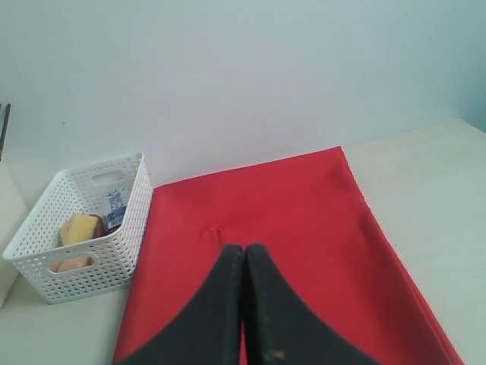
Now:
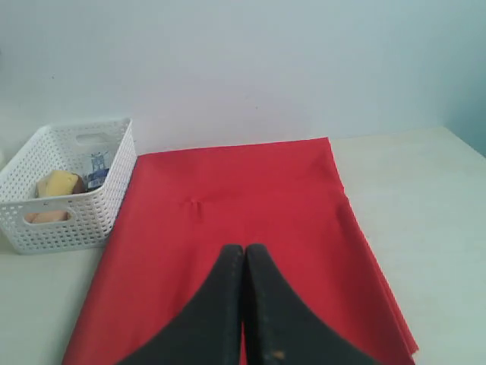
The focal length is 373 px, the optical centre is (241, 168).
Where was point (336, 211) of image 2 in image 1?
[358, 222]
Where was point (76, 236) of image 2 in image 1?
[101, 280]
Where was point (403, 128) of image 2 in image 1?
[417, 125]
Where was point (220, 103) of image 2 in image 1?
[228, 127]
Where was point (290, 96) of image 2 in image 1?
[296, 110]
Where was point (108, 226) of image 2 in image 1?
[132, 266]
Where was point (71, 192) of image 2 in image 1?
[92, 234]
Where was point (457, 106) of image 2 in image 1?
[469, 97]
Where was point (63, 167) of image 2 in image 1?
[83, 209]
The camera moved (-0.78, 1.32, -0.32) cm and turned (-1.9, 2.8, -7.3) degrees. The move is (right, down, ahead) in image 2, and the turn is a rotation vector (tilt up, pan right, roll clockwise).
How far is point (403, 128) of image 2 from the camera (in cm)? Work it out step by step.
Match in image 1: (417, 125)
Lens distortion: small
Without the rotation = (417, 125) rotated by (1.9, -2.8, 7.3) degrees = (400, 135)
Disparity in y = 135 - 128 = 7 px, too small to triangulate
Estimated depth: about 66.0 cm
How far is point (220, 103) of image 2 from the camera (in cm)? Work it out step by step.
Match in image 1: (228, 127)
Lens distortion: small
Without the rotation = (228, 127) rotated by (1.9, -2.8, 7.3) degrees = (216, 112)
Disparity in y = 112 - 103 = 9 px, too small to triangulate
Estimated depth: about 60.1 cm
